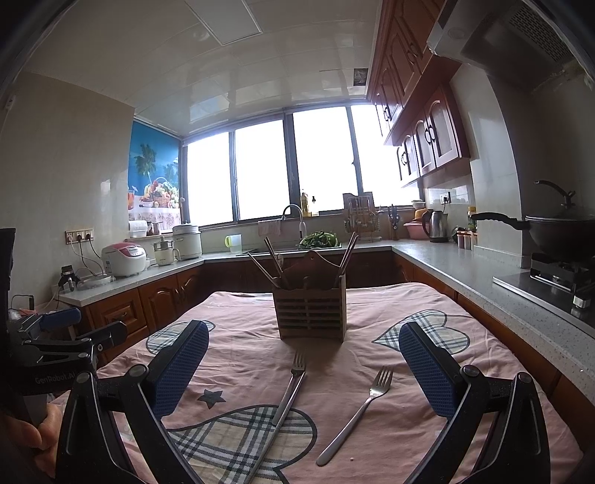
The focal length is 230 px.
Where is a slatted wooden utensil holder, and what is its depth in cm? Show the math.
Position in the image: (306, 313)
Endpoints: (276, 318), (346, 307)
Size in the image = sqrt((346 - 276)^2 + (318 - 307)^2) = 71 px
True size ≈ 14.8 cm
Depth = focal length * true size / size in the image = 230 * 14.8 / 71 = 47.9 cm
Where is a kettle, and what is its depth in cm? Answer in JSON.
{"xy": [437, 217], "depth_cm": 138.5}
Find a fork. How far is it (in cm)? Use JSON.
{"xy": [381, 385], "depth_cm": 28.6}
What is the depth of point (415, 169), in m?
1.48
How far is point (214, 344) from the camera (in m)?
0.45
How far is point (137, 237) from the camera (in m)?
1.57
